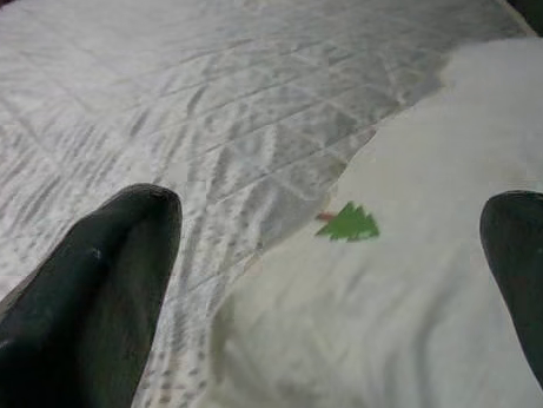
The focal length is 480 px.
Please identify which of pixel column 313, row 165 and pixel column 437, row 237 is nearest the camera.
pixel column 437, row 237
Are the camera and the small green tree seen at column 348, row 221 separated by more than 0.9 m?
No
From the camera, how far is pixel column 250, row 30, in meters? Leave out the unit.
1.012
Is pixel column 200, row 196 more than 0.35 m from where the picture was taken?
Yes
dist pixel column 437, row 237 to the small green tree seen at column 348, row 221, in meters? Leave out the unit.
0.070
